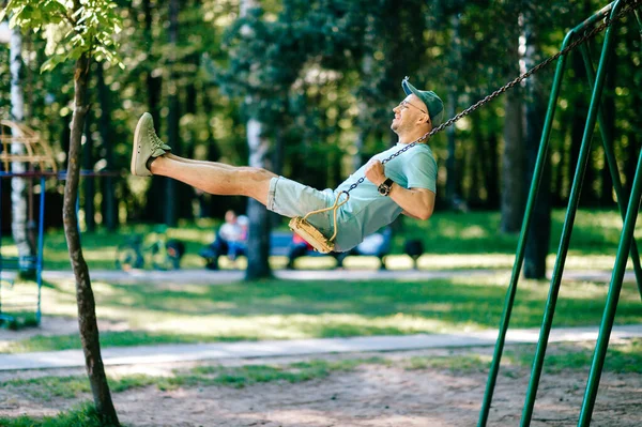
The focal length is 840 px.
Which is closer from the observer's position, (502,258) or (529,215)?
(529,215)

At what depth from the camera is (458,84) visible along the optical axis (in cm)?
1346

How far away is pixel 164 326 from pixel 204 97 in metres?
26.0

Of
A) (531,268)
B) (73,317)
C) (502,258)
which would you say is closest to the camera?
(73,317)

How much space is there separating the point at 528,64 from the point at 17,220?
29.7ft

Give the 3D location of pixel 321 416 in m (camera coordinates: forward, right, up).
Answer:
(6.94, 0.00, -1.67)

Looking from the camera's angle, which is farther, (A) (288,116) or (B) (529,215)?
(A) (288,116)

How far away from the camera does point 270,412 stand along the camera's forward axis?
706 centimetres

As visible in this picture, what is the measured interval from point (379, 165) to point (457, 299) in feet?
30.0

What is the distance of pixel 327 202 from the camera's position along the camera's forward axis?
5.44 m

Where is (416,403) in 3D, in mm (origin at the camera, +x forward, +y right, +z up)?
(7418, 841, -1673)

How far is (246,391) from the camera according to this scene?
7.81 meters

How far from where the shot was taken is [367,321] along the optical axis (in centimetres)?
1186

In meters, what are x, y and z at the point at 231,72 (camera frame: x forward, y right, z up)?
(15.80, -1.67, 2.64)

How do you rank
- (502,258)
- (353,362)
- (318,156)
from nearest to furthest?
(353,362) → (502,258) → (318,156)

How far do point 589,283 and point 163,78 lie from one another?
19.0 m

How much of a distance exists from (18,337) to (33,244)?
5158 mm

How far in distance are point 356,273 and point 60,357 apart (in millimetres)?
9840

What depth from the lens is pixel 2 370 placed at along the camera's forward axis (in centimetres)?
821

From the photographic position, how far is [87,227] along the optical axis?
92.7 ft

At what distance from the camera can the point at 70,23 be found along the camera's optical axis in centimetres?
641

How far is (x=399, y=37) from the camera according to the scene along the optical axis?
47.3ft

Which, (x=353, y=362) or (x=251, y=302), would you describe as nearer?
(x=353, y=362)
